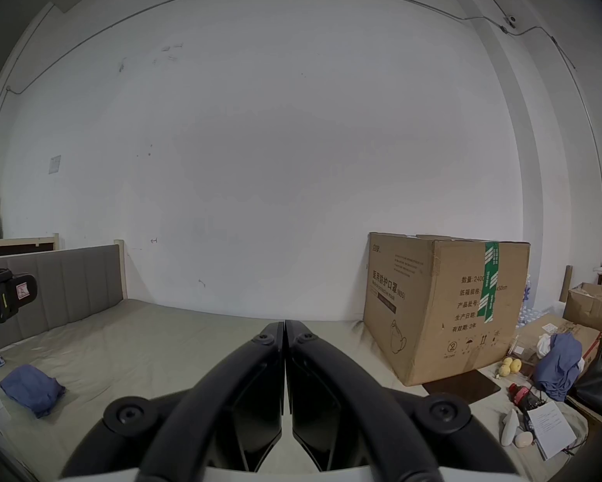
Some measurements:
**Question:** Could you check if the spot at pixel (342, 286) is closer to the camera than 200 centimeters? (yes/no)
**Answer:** Yes

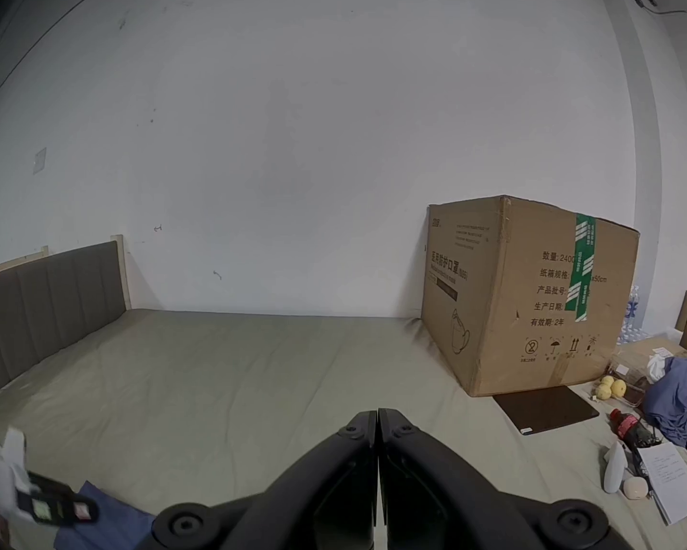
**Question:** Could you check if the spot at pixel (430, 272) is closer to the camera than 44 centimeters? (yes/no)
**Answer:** No

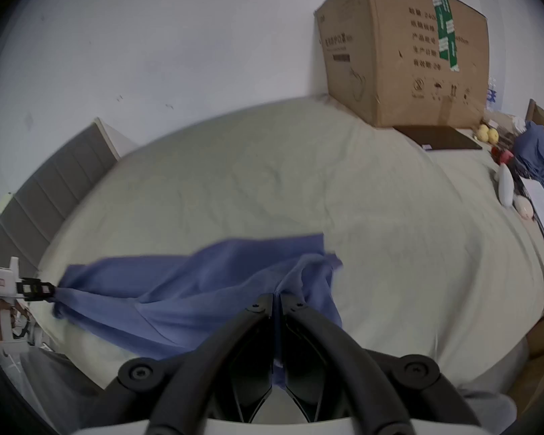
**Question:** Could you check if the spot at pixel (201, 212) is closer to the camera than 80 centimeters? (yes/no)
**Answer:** Yes

